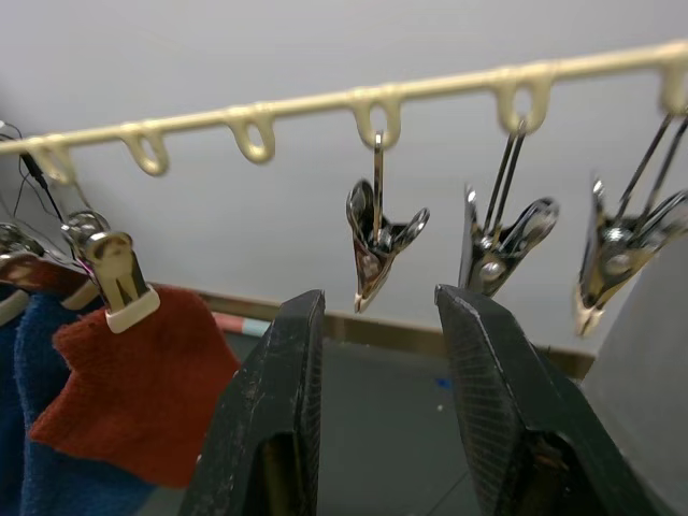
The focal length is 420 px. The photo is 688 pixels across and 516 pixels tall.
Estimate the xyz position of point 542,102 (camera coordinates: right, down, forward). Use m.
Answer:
(0.081, -0.063, 0.170)

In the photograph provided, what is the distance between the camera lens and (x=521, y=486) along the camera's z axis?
0.208 feet

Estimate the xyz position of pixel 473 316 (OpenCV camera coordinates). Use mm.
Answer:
(25, 12, 83)

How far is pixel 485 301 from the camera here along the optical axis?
8.7cm

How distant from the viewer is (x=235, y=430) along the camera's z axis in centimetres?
6.1

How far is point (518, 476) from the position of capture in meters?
0.06

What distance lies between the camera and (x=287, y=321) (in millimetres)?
81

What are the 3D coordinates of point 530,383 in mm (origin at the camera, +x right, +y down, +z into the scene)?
(30, 20, 66)

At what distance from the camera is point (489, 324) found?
0.08m

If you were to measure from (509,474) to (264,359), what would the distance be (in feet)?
0.14

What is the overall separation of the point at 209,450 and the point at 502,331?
5.3cm

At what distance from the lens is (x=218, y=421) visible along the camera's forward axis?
0.06m

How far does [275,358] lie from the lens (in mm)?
73

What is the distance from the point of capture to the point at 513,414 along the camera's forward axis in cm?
6.2
